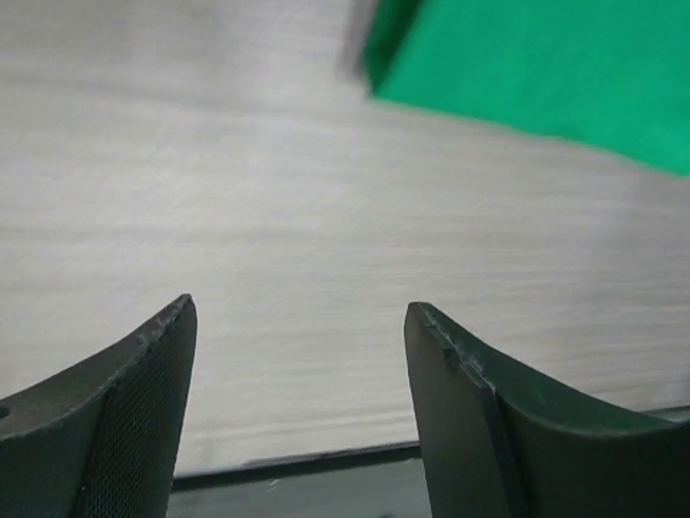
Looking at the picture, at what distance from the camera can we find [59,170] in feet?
0.739

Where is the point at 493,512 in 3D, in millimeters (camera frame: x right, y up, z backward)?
(21, -37, -83)

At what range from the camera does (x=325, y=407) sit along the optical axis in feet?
1.196

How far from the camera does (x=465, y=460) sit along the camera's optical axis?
0.097 meters

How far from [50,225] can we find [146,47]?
3.43 inches

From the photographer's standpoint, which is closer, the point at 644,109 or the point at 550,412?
the point at 550,412

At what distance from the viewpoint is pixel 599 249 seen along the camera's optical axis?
38.5 cm

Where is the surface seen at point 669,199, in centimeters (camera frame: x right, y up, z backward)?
(21.8, 4.0, -38.5)

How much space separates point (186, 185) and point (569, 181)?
8.86 inches

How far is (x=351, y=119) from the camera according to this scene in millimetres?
264

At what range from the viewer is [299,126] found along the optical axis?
257 millimetres

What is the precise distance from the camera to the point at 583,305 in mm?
412

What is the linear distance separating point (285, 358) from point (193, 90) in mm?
164

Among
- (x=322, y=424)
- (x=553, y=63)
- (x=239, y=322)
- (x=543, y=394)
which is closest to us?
(x=543, y=394)

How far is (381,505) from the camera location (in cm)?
44.4

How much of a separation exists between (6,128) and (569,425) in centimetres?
22.4

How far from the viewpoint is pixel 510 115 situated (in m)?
0.280

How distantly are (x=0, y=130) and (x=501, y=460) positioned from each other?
21.6 cm

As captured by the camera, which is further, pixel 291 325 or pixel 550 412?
pixel 291 325

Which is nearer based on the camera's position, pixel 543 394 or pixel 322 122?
pixel 543 394

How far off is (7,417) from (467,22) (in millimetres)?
238

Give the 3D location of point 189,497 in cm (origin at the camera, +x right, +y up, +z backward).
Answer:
(-10.0, -15.3, -36.0)

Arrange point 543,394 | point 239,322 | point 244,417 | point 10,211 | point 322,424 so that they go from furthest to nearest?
1. point 322,424
2. point 244,417
3. point 239,322
4. point 10,211
5. point 543,394
